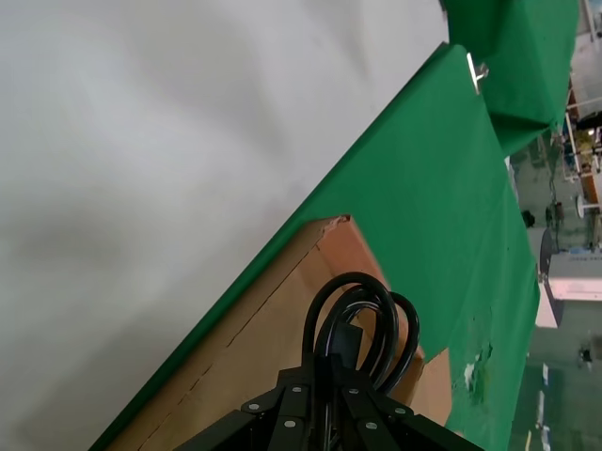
What's the straight distance from the surface at column 488, row 417 over to the surface at column 407, row 171, in inches? Just the number.
Answer: 16.9
how far is the surface at column 304, row 116 from the surface at column 311, row 26 in real life
Report lengths in inches. Just the number.
Answer: 3.9
Estimate the camera's range to the surface at column 528, row 80. Report lengths in inches. Just the number.
Answer: 41.8
